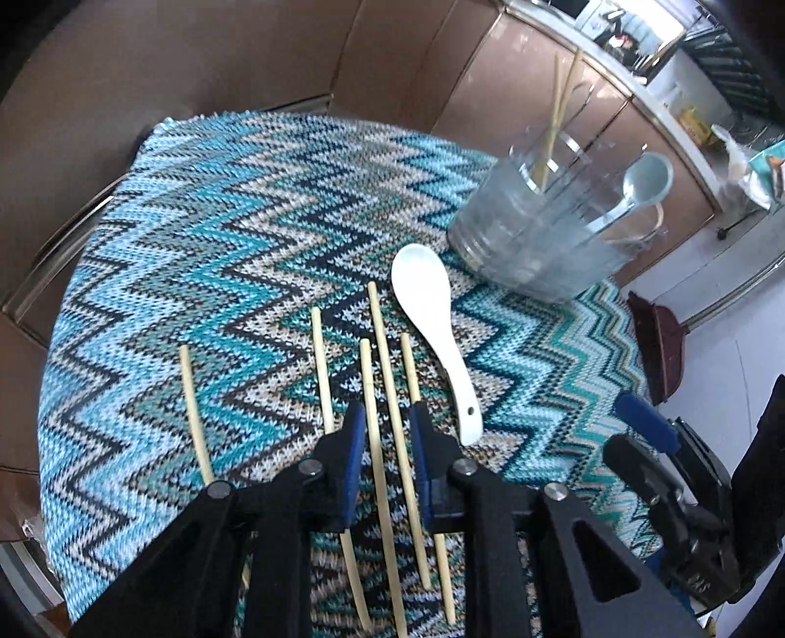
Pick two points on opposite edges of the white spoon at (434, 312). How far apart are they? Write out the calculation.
Real size ≈ 12.3 cm
Endpoints: (405, 247), (482, 421)
Size in pixels = √((482 - 405)² + (421 - 247)²) = 190 px
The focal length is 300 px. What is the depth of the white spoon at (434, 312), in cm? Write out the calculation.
Depth = focal length · real size / size in pixels = 300 · 12.3 / 190 = 19.4 cm
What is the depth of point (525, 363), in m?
0.21
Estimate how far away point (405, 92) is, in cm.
56.2
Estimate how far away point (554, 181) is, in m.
0.15
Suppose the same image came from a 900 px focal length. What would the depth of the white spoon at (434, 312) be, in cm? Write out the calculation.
Depth = focal length · real size / size in pixels = 900 · 12.3 / 190 = 58.3 cm
